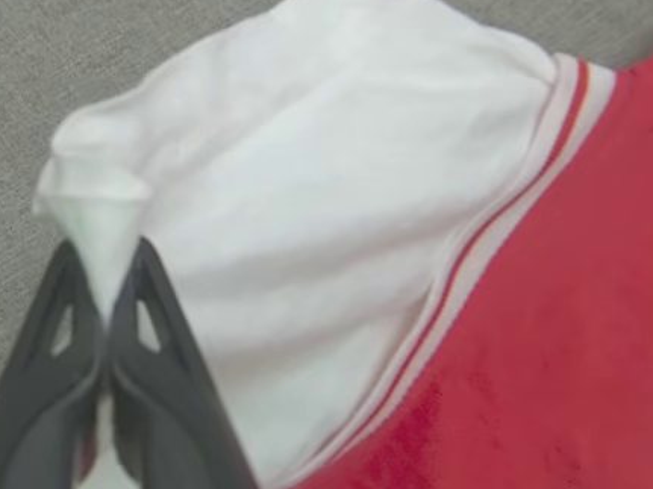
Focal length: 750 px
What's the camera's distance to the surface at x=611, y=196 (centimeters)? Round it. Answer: approx. 23 cm
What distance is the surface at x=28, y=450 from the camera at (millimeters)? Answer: approx. 67 mm
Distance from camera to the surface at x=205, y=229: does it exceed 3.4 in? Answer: yep
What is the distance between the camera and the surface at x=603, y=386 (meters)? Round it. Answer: approx. 0.22 m
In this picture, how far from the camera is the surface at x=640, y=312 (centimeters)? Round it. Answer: approx. 23 cm
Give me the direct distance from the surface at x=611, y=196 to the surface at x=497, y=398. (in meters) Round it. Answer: approx. 0.07 m
